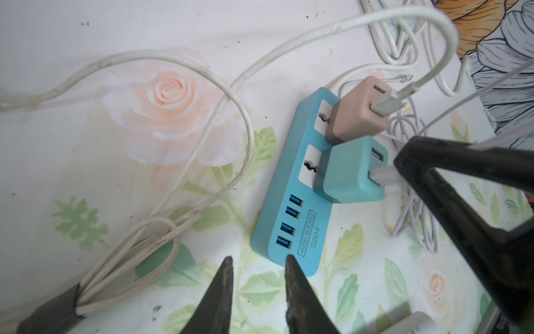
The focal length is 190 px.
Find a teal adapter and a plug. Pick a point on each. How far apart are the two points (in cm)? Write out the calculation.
Teal adapter: at (358, 156), depth ≈ 13.2 cm
Plug: at (355, 122), depth ≈ 14.7 cm
Offset across the image ≈ 2.6 cm
Depth offset = 14.7 - 13.2 = 1.5 cm
Total distance = √(offset across the image² + depth offset²) = √(2.6² + 1.5²) = 3.0 cm
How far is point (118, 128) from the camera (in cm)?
14.4
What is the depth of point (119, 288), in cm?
12.5
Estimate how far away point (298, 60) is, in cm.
22.8
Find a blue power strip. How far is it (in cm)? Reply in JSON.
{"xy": [290, 231], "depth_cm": 14.8}
